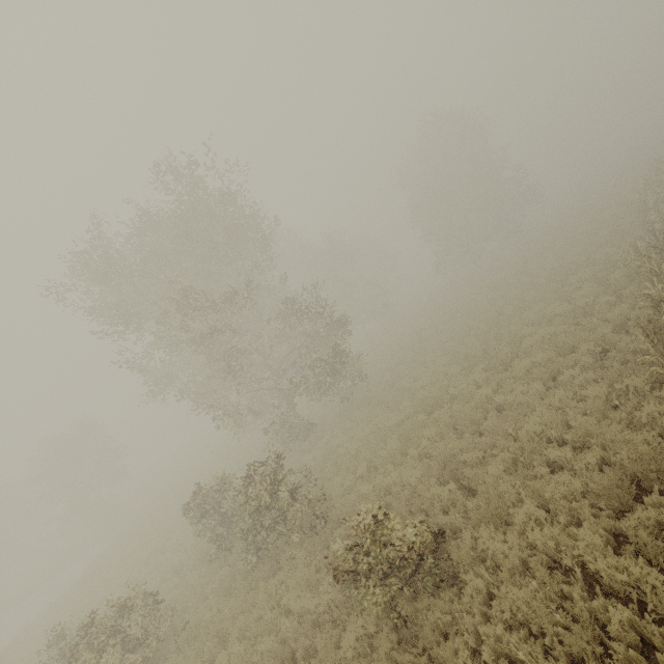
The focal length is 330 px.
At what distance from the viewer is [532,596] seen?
529 cm

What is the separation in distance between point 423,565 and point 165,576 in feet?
42.9

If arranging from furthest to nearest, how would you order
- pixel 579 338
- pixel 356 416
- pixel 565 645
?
pixel 356 416 > pixel 579 338 > pixel 565 645

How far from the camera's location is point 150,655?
29.4 ft

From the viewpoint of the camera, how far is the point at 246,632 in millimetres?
8297

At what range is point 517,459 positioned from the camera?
8.20m

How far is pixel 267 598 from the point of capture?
29.3 ft

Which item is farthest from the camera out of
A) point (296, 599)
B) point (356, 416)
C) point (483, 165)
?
point (483, 165)

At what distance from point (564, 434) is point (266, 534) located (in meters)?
8.93

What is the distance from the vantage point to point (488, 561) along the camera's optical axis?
20.4ft

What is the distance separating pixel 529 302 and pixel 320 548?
49.2 ft

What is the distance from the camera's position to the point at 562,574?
18.5ft

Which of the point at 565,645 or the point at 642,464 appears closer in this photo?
the point at 565,645

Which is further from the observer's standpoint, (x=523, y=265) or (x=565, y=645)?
(x=523, y=265)

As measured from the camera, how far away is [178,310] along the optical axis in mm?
14883

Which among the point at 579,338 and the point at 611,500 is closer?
the point at 611,500

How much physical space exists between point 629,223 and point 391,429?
19.0 meters

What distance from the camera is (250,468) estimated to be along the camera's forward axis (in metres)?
10.7

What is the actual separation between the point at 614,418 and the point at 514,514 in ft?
10.5
